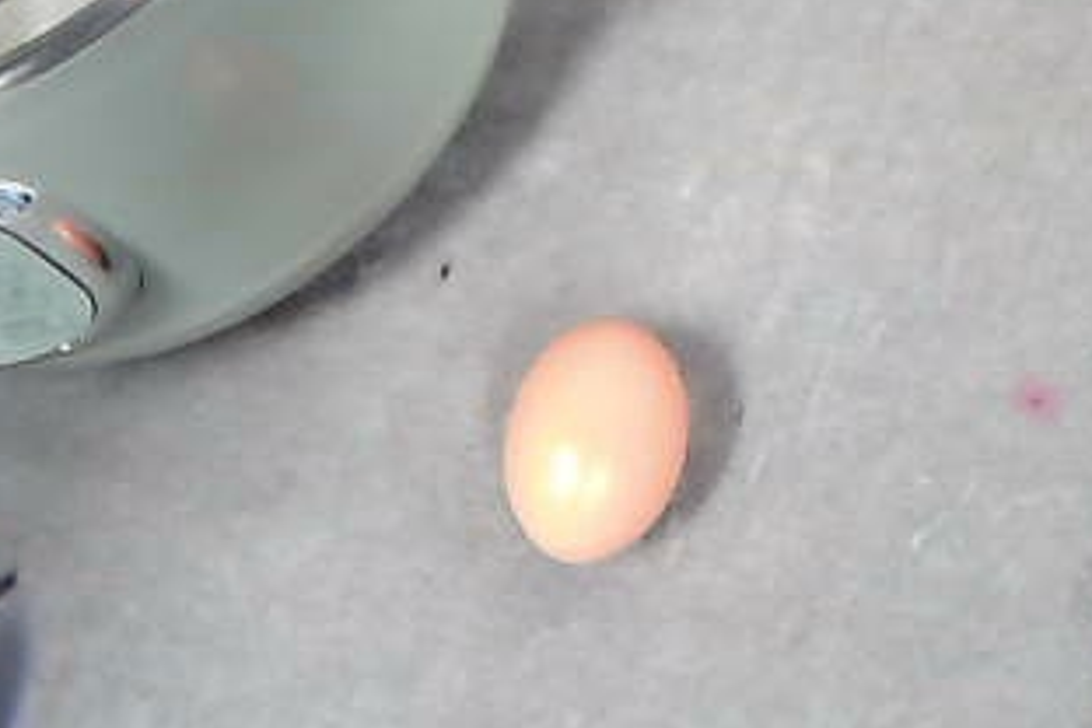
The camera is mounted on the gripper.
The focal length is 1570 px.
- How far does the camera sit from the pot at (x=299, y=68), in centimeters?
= 35.4
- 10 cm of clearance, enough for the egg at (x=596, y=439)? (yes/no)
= Yes
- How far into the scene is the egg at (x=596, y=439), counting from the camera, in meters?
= 0.361
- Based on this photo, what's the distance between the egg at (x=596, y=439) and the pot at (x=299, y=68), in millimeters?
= 107
